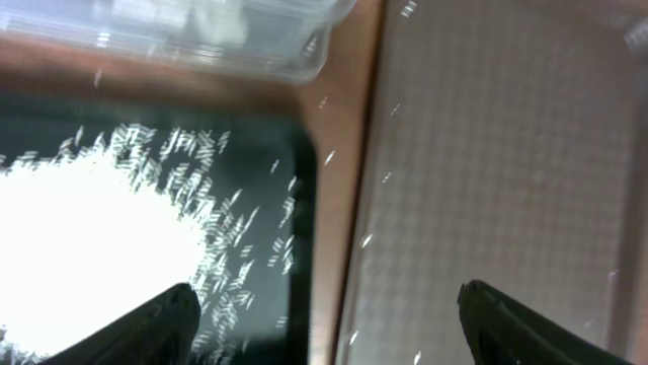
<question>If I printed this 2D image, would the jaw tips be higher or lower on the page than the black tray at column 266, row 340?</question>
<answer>In the 2D image, the jaw tips appear higher than the black tray at column 266, row 340.</answer>
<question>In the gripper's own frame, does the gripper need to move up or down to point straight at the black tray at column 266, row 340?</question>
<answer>The gripper should go down.</answer>
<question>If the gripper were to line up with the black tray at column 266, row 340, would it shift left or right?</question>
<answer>Left!</answer>
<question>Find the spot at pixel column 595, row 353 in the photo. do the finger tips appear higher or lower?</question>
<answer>In the photo, the finger tips appear higher than the spot at pixel column 595, row 353.</answer>
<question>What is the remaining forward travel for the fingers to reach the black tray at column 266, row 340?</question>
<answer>Close to 98 millimeters.</answer>
